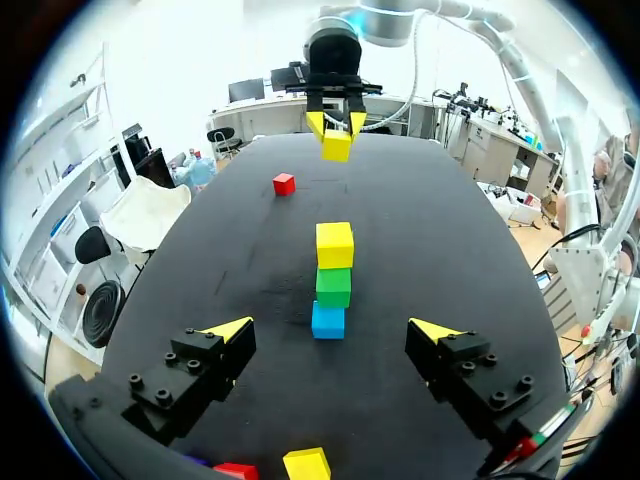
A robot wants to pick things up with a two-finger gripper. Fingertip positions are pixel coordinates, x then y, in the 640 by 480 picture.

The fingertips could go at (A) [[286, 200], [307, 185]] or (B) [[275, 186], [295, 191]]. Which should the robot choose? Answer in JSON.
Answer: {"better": "B", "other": "misses"}

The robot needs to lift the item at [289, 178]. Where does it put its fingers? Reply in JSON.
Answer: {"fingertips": [[266, 195], [302, 181]]}

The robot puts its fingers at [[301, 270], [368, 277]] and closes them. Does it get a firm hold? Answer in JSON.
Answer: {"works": true}

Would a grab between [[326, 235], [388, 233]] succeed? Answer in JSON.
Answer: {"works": false, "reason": "slips"}

